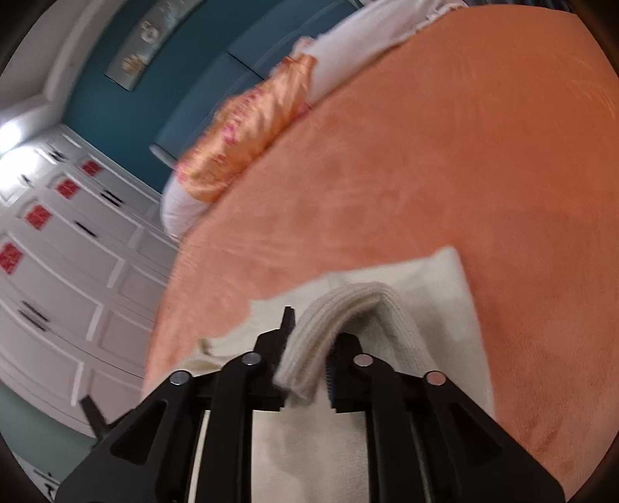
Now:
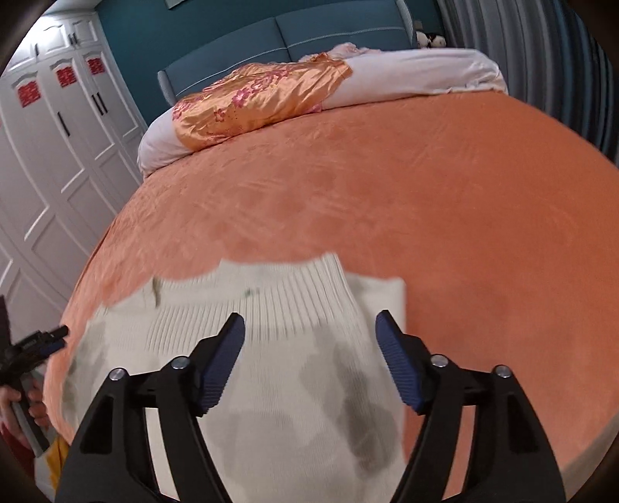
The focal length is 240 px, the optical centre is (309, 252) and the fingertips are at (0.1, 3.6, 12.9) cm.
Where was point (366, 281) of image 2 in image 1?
[409, 267]
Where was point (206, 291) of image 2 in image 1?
[248, 337]
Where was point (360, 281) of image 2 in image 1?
[403, 271]
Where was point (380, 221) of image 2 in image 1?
[403, 186]
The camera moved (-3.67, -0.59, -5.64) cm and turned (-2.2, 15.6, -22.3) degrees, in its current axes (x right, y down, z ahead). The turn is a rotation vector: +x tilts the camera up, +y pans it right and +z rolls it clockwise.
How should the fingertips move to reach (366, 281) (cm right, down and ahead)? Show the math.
Same point in image 1: (409, 267)
Lens distortion: small
With the camera's turn undone = (409, 267) rotated by (2.2, -15.6, 22.3) degrees = (330, 279)
Parallax in x = 330 - 366 = -36 px
Pixels from centre = 330 - 309 = 21 px
Depth = (focal length * move right - pixels from centre * move ahead) / parallax = (240 * (-3.67) - 21 * (-5.64)) / (-36) = (-880.8 - (-118.44)) / (-36) = -762.36 / (-36) = 21.2 cm
Right of the camera ~ 5.2 cm
Down from the camera ~ 2.6 cm
From the fingertips = (right, down, depth) - fingertips = (5.2, 2.6, 21.2) - (0.1, 3.6, 12.9) = (5.1, -1.0, 8.3) cm
If I closed now, would that point be between the fingertips? no
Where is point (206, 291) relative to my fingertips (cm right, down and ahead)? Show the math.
Same point in image 1: (248, 337)
Lens distortion: small
With the camera's turn undone = (248, 337) rotated by (2.2, -15.6, 22.3) degrees = (143, 291)
Parallax in x = 143 - 206 = -63 px
Pixels from centre = 143 - 309 = -166 px
Depth = (focal length * move right - pixels from centre * move ahead) / parallax = (240 * (-3.67) - (-166) * (-5.64)) / (-63) = (-880.8 - 936.24) / (-63) = -1817.04 / (-63) = 28.8 cm
Right of the camera ~ -13.4 cm
Down from the camera ~ 5.1 cm
From the fingertips = (right, down, depth) - fingertips = (-13.4, 5.1, 28.8) - (0.1, 3.6, 12.9) = (-13.5, 1.5, 15.9) cm
If I closed now, would that point be between the fingertips? no
